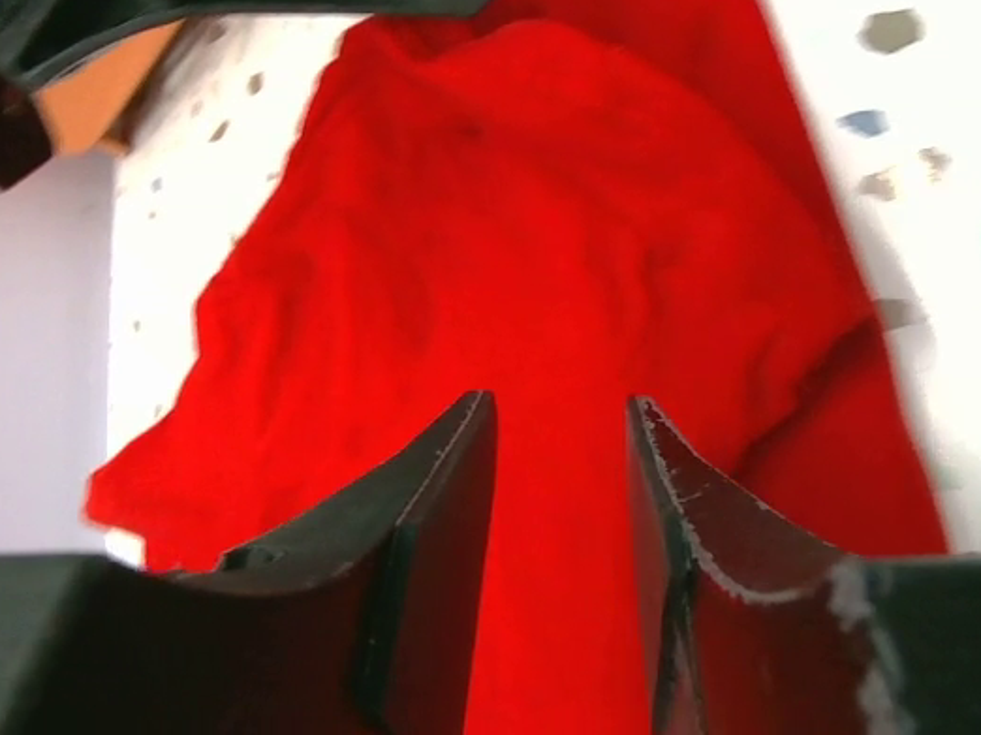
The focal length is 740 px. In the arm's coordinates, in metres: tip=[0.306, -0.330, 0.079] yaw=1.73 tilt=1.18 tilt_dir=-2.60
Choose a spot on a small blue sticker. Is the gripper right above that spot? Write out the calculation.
Small blue sticker: at (865, 123)
Where the gripper would land: (720, 416)
Error right in the image ≈ 0.040 m
Error up in the image ≈ 0.075 m
Image right, in the arm's axes = (cos(yaw), sin(yaw)) = (cos(1.73), sin(1.73)) = (-0.159, 0.987)
Image up, in the arm's axes = (-sin(yaw), cos(yaw)) = (-0.987, -0.159)
Move = error right × image right + error up × image up = 0.040 × (-0.159, 0.987) + 0.075 × (-0.987, -0.159) = (-0.080, 0.028) m
New position = tip + move = (0.306, -0.330) + (-0.080, 0.028) = (0.226, -0.302) m
Length of the move = √((-0.080)² + 0.028²) = 0.085 m
Lined up (within 0.02 m)? 0.085 ≥ 0.02, so no
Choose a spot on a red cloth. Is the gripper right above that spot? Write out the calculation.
Red cloth: at (557, 200)
Where the gripper would land: (720, 416)
Error right in the image ≈ -0.058 m
Error up in the image ≈ 0.071 m
Image right, in the arm's axes = (cos(yaw), sin(yaw)) = (cos(1.73), sin(1.73)) = (-0.159, 0.987)
Image up, in the arm's axes = (-sin(yaw), cos(yaw)) = (-0.987, -0.159)
Move = error right × image right + error up × image up = -0.058 × (-0.159, 0.987) + 0.071 × (-0.987, -0.159) = (-0.061, -0.069) m
New position = tip + move = (0.306, -0.330) + (-0.061, -0.069) = (0.245, -0.399) m
Length of the move = √((-0.061)² + (-0.069)²) = 0.092 m
Lined up (within 0.02 m)? 0.092 ≥ 0.02, so no
